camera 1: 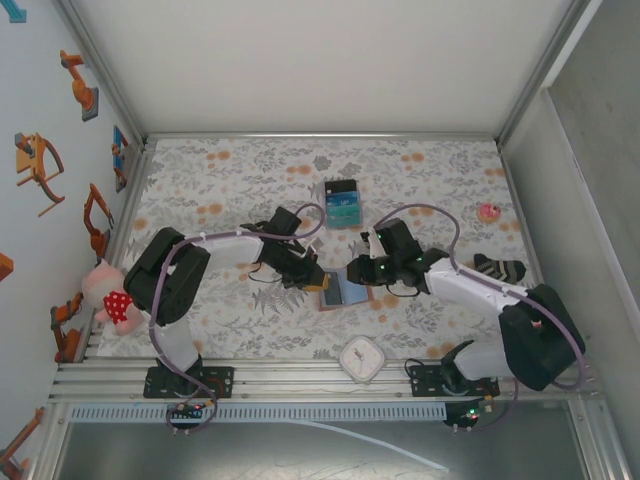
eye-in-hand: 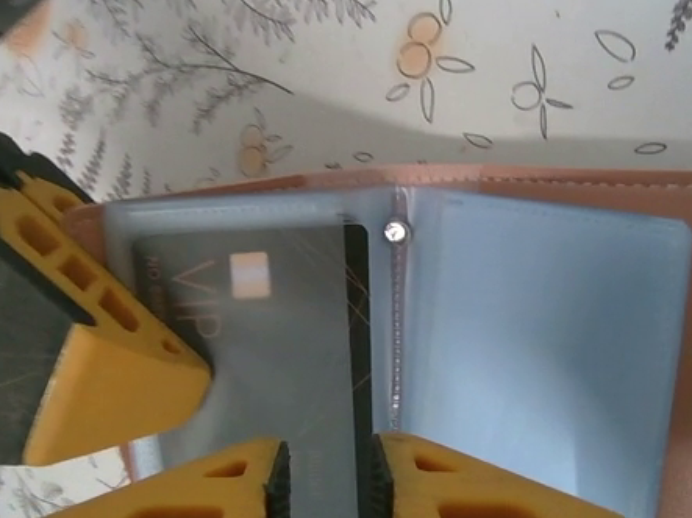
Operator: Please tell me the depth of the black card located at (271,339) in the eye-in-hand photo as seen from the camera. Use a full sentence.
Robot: The camera's distance to the black card located at (271,339) in the eye-in-hand photo comes out to 14.5 cm.
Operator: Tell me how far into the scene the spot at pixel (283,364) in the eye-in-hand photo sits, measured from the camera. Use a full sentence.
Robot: The depth of the spot at pixel (283,364) in the eye-in-hand photo is 14.6 cm.
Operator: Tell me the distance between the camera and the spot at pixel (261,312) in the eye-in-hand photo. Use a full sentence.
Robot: The spot at pixel (261,312) in the eye-in-hand photo lies at roughly 14.3 cm from the camera.
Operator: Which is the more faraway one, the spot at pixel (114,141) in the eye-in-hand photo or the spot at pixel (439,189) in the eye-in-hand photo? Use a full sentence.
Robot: As for the spot at pixel (114,141) in the eye-in-hand photo and the spot at pixel (439,189) in the eye-in-hand photo, the farther away is the spot at pixel (114,141) in the eye-in-hand photo.
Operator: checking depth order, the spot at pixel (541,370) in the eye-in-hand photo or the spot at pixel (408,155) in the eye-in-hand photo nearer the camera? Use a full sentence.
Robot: Checking the spot at pixel (541,370) in the eye-in-hand photo against the spot at pixel (408,155) in the eye-in-hand photo, the one with less depth is the spot at pixel (541,370) in the eye-in-hand photo.
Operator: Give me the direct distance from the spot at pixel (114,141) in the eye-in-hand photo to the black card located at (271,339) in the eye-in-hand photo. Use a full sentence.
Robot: A string stretched from the spot at pixel (114,141) in the eye-in-hand photo to the black card located at (271,339) in the eye-in-hand photo would measure 12.7 cm.
